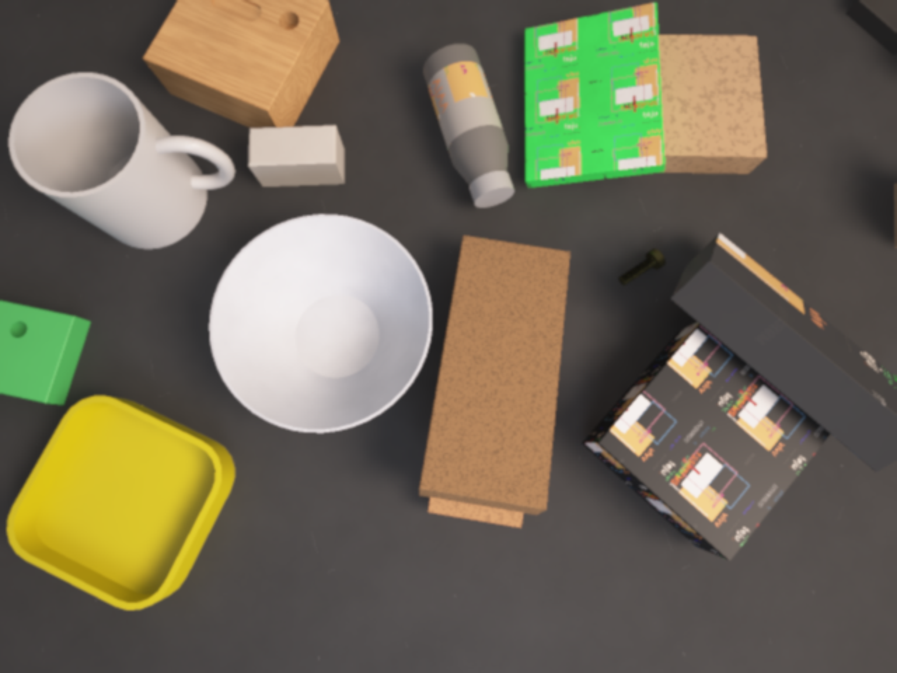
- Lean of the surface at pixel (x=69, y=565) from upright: 3°
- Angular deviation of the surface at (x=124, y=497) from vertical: 90°
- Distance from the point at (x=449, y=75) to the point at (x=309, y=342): 22 cm
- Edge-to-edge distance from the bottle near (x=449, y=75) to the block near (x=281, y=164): 7 cm
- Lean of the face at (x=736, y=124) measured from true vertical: 90°
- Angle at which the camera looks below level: 80°
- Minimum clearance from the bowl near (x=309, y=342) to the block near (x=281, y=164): 5 cm
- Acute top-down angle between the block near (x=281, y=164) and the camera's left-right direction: 2°
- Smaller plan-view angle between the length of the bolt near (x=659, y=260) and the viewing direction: 57°
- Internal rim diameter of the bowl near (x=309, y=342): 14 cm
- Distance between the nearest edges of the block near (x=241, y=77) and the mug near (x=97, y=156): 4 cm
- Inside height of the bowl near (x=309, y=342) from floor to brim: 6 cm
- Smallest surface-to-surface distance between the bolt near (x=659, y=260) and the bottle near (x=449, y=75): 10 cm
